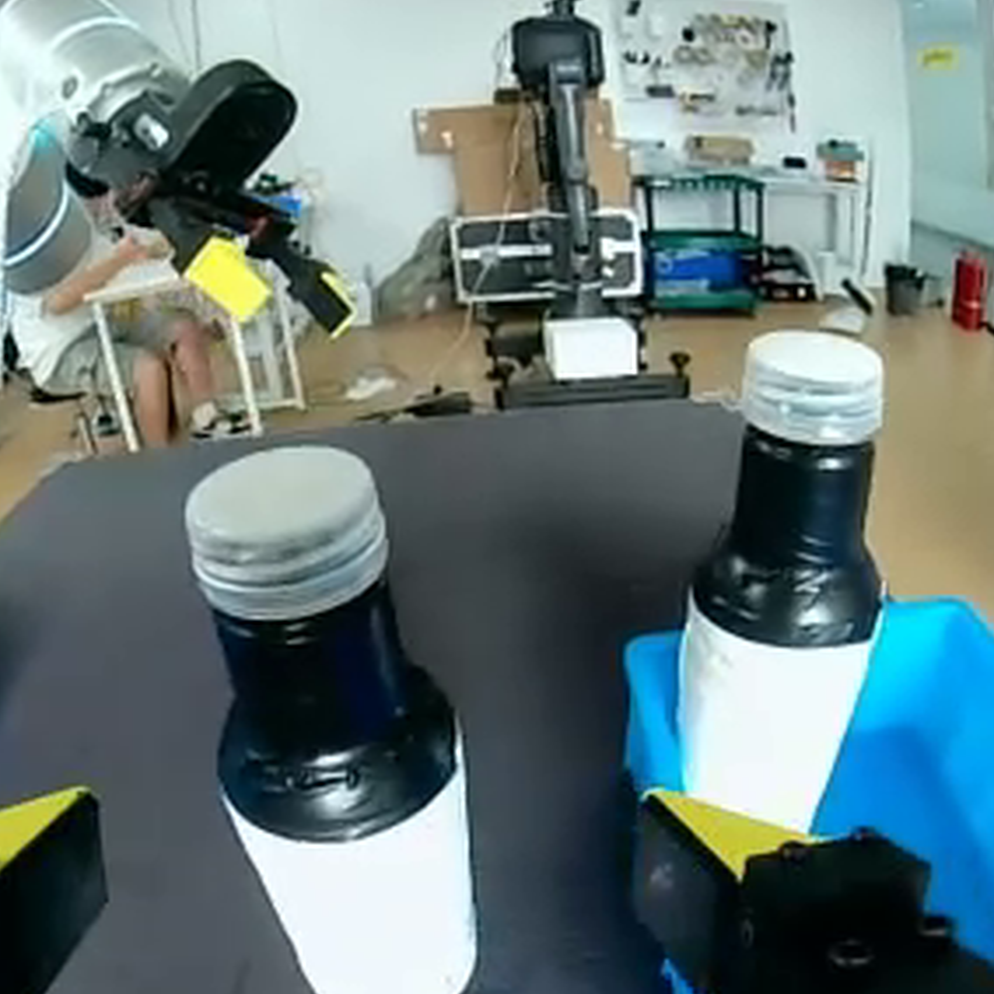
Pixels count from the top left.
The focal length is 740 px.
The matt grey cap seen at (288, 523) is roughly 1.5 inches across.
Of the pair the bottle seen at (344, 750) and the matt grey cap seen at (288, 523), the one farther out is the bottle.
The distance of the bottle seen at (344, 750) from the matt grey cap seen at (288, 523) is about 2.2 inches.
